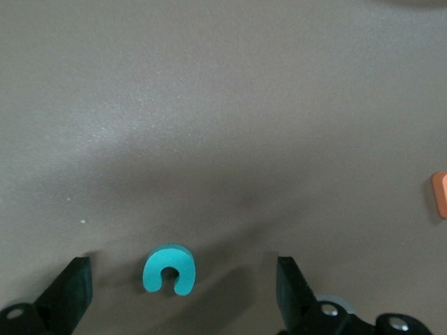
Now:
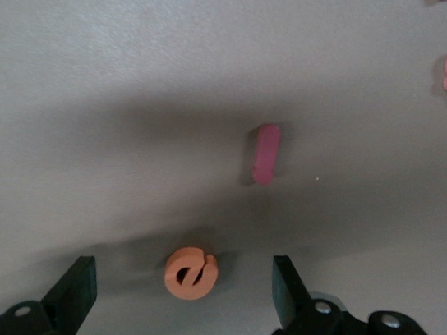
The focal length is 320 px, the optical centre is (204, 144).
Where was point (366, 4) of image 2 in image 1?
[385, 239]
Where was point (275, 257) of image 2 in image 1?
on the gripper
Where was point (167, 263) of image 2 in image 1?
out of view
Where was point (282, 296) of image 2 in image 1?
on the gripper
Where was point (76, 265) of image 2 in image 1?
on the gripper
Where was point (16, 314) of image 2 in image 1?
on the gripper
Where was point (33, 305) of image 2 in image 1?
on the gripper
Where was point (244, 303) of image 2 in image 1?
out of view
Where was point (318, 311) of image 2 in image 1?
on the gripper
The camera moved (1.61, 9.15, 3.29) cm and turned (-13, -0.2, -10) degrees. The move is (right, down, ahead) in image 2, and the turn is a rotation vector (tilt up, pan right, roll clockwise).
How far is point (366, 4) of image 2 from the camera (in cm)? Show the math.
In image 1: (385, 239)
Lens distortion: small
Corrected for the turn = (385, 239) rotated by (13, 0.2, 10) degrees = (365, 192)
Disparity in y = 192 - 4 = 188 px
Pixels from centre = 192 - 144 = 48 px
Depth = (focal length · move down - pixels from centre · move ahead) / disparity = (320 · 9.15 - 48 · 3.29) / 188 = (2928 - 157.92) / 188 = 2770.08 / 188 = 14.7 cm
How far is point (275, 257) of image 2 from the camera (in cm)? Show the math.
In image 1: it moves with the camera, so can't triangulate
Depth by eye ≈ 14.6 cm
